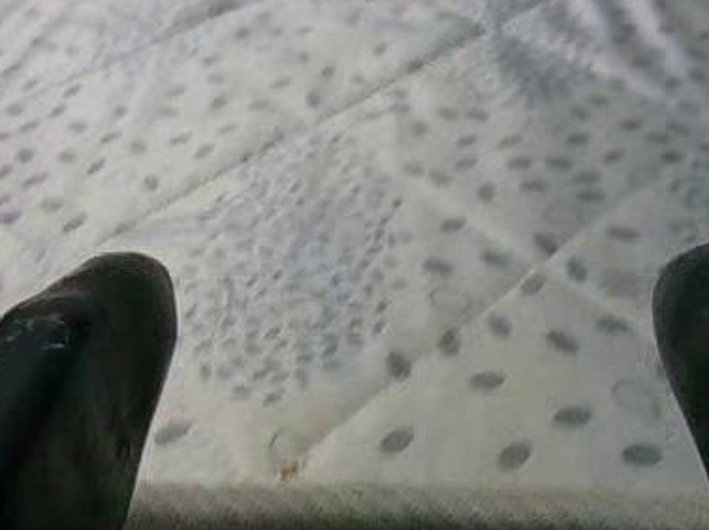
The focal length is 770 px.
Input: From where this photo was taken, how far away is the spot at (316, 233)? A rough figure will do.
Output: That's 23 cm.
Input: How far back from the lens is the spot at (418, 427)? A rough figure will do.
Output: Maybe 18 cm.
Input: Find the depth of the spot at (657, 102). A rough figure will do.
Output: Approximately 27 cm.
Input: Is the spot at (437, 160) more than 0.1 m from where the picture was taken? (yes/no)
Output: Yes.
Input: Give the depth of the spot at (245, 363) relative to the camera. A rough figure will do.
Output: 20 cm or so.
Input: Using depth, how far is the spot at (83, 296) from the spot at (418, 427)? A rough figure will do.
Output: About 12 cm, straight-line.
